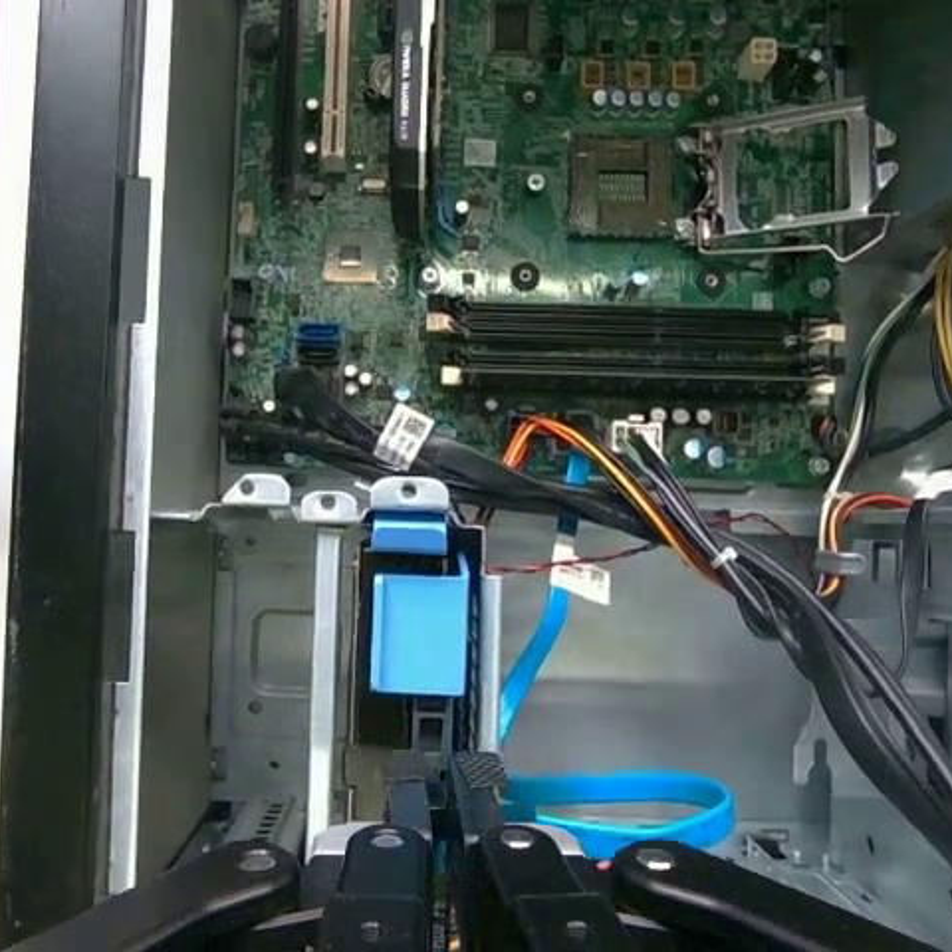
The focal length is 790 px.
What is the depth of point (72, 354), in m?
0.162
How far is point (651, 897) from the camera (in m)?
0.104
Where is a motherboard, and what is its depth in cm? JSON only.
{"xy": [469, 227], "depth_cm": 31.9}
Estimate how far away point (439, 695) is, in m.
0.177
